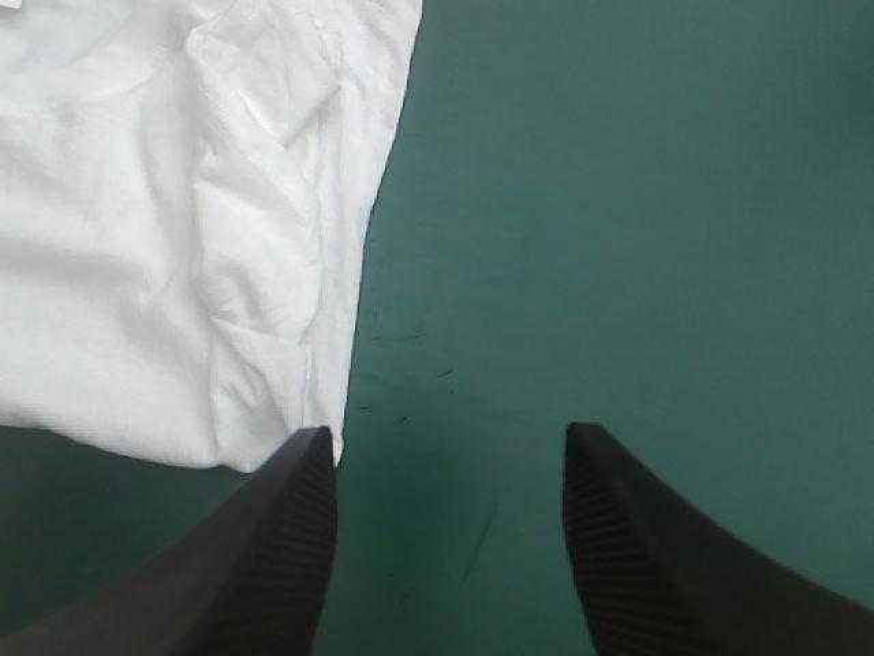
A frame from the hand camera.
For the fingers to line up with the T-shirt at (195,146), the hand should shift 120 mm to the left.
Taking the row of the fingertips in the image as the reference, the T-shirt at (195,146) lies above it.
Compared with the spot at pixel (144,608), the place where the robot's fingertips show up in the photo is higher.
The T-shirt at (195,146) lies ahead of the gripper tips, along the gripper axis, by 235 mm.
